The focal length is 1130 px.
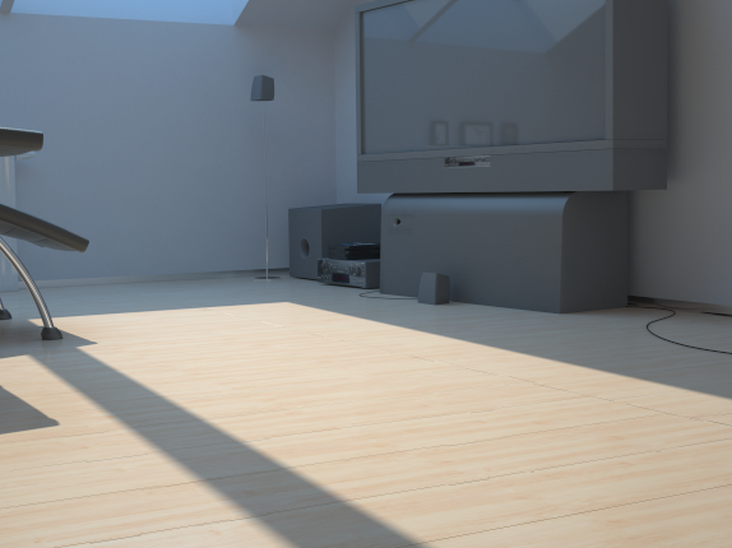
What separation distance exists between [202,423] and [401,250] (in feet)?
9.93

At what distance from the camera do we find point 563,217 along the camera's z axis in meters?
4.61

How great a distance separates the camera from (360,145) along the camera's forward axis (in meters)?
5.74

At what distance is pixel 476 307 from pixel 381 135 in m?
1.16

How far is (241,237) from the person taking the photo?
677 cm

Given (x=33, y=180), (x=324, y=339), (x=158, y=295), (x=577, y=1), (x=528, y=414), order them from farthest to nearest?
1. (x=33, y=180)
2. (x=158, y=295)
3. (x=577, y=1)
4. (x=324, y=339)
5. (x=528, y=414)

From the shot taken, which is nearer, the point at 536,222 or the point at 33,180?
the point at 536,222

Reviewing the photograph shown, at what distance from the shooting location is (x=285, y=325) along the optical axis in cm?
432

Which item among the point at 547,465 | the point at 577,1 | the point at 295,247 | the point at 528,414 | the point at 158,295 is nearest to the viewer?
the point at 547,465

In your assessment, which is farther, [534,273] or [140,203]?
[140,203]

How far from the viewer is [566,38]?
15.1 ft

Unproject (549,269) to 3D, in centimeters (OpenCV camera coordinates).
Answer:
(74, -2, 467)

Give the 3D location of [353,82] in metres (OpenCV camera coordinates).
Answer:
(-0.08, -1.16, 6.84)

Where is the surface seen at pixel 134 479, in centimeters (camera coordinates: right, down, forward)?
(-42, 37, 202)

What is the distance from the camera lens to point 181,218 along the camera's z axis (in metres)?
6.56

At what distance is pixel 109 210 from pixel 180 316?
6.17 feet

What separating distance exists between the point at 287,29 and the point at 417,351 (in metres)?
3.72

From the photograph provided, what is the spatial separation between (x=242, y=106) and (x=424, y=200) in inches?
71.9

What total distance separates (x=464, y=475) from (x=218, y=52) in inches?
196

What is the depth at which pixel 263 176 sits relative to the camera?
6817mm

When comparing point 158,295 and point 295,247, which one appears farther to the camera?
point 295,247

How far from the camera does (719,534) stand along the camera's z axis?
1.71m

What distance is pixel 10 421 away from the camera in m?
2.55
